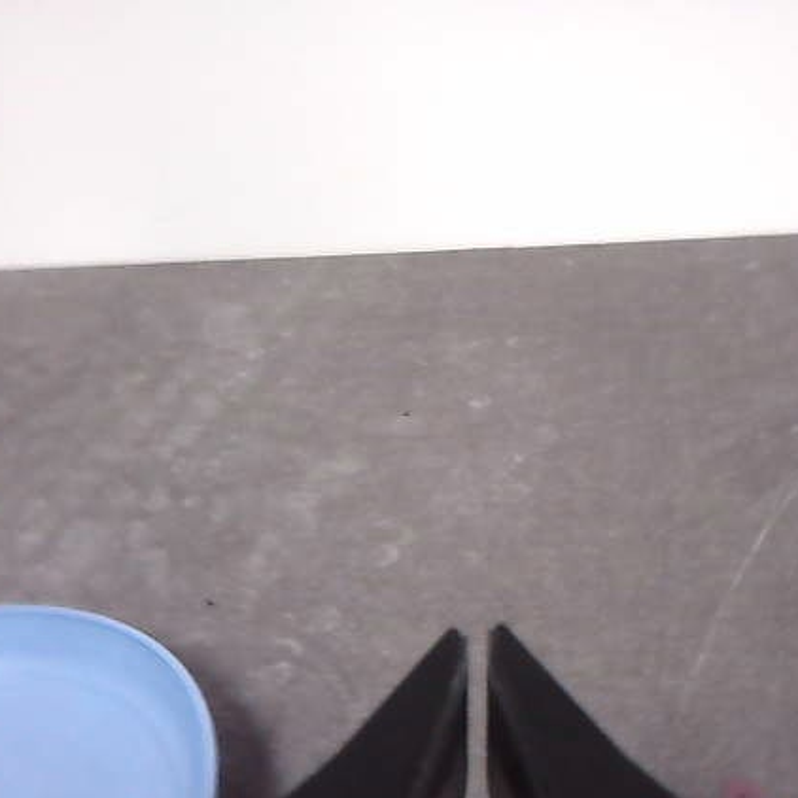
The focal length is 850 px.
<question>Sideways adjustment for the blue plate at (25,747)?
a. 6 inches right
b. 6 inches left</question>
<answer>b.</answer>
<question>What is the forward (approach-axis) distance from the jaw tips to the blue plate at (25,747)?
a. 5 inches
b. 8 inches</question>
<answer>a.</answer>
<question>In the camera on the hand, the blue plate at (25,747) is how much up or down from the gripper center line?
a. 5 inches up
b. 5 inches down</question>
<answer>b.</answer>
